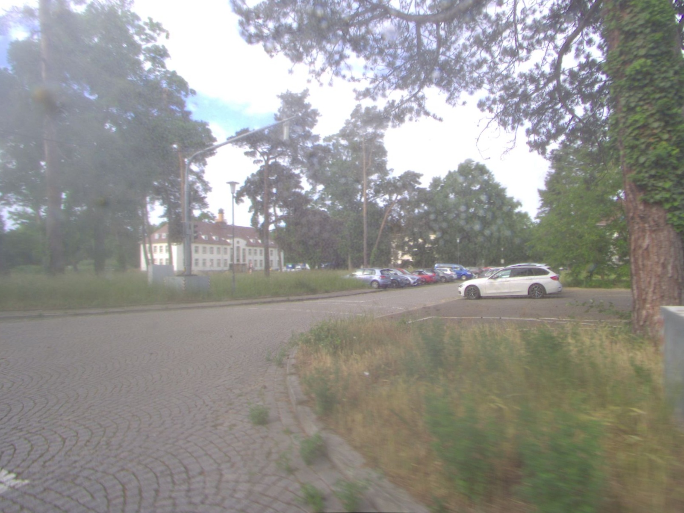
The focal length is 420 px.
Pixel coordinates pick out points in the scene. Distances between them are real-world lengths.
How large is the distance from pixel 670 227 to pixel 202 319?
11105 millimetres

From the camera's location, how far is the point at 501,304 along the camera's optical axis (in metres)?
16.1

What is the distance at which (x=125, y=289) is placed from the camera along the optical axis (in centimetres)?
1824

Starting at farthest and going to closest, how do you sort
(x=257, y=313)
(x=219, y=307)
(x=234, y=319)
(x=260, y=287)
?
(x=260, y=287)
(x=219, y=307)
(x=257, y=313)
(x=234, y=319)

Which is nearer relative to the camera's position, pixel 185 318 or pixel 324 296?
pixel 185 318

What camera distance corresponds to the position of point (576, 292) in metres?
21.2

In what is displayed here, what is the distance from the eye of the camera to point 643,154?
534 centimetres

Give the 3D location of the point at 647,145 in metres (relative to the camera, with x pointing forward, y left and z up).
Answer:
(5.27, -3.94, 1.39)

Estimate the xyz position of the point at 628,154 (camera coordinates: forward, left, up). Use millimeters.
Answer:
(5531, -3880, 1326)

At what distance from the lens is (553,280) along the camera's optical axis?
17.7m

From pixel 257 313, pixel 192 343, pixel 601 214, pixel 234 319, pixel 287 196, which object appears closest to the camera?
pixel 192 343

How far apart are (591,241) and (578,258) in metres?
3.70

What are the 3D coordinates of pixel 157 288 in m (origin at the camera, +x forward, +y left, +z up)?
(18.66, 7.99, -1.35)

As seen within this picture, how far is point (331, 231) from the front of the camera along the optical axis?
3410 cm

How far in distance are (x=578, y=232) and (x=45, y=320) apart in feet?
91.0

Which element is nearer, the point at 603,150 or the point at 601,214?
the point at 603,150

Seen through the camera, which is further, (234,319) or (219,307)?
(219,307)

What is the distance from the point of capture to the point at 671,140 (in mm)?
5250

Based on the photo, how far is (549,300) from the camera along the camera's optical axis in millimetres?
16904

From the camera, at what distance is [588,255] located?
24.3 metres

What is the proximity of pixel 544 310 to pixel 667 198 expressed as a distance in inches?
339

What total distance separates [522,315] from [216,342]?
27.8ft

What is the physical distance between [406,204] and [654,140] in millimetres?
73944
